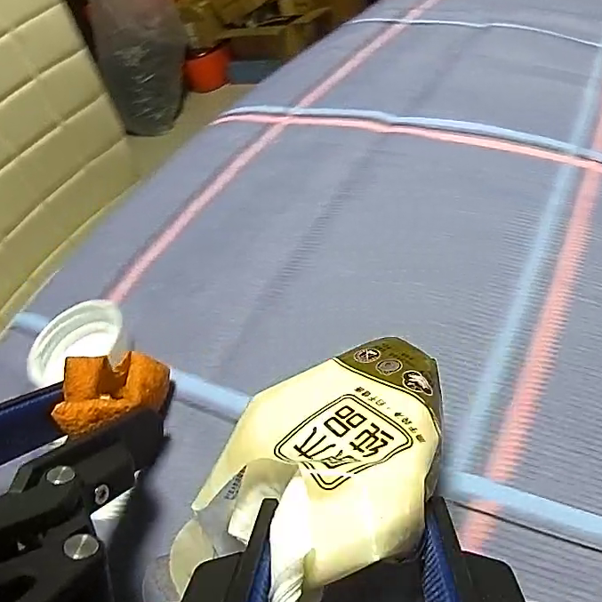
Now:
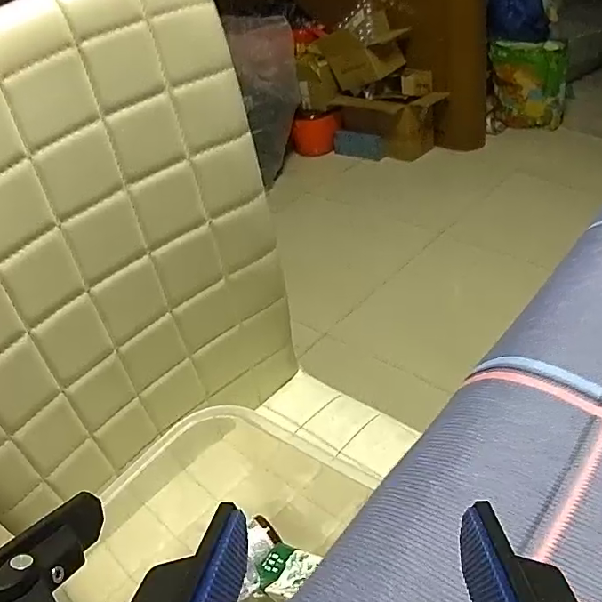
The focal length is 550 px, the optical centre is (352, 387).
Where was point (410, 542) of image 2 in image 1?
[119, 217]
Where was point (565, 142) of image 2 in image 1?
hidden
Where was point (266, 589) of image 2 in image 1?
hidden
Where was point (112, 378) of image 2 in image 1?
[2, 264]
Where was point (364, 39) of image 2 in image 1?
out of view
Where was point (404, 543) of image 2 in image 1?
[116, 219]
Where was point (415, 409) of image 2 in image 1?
hidden
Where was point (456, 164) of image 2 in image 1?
hidden
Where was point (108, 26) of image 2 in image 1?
out of view
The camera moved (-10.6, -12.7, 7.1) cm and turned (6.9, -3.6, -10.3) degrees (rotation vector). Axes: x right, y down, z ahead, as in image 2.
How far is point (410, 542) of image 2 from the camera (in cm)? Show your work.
Same point in image 1: (119, 217)
Lens distortion: too large to triangulate
Estimated depth ≈ 19.1 cm
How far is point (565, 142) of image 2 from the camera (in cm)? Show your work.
Same point in image 1: hidden, so can't triangulate
Estimated depth ≈ 220.6 cm
